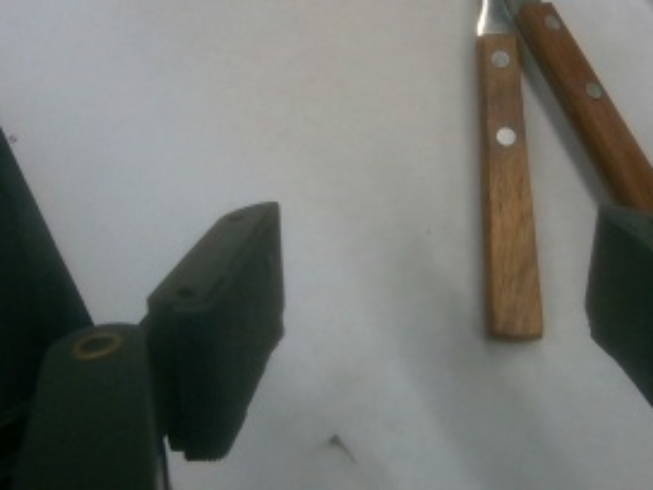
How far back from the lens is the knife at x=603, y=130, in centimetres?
16.2 cm
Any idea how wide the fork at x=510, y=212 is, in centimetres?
1.4 cm
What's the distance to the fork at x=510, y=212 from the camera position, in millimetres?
156 mm
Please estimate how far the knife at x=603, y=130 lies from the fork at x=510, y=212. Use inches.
1.6 in
